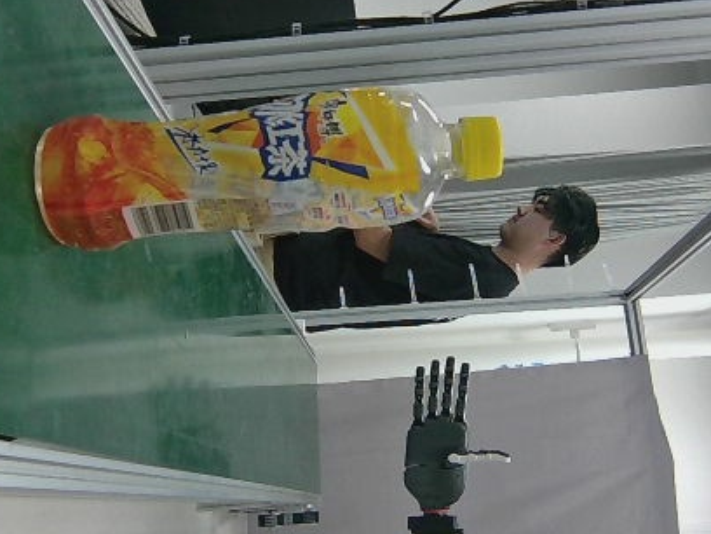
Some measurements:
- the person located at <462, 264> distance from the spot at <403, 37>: 1329 mm.
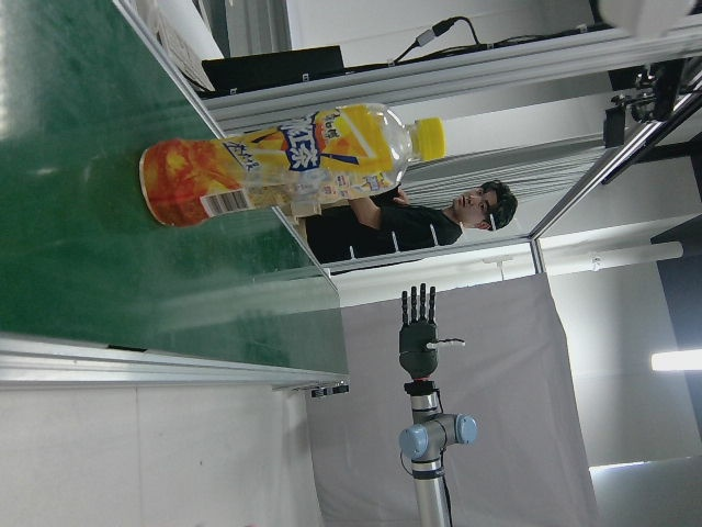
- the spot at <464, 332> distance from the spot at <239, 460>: 1014 mm.
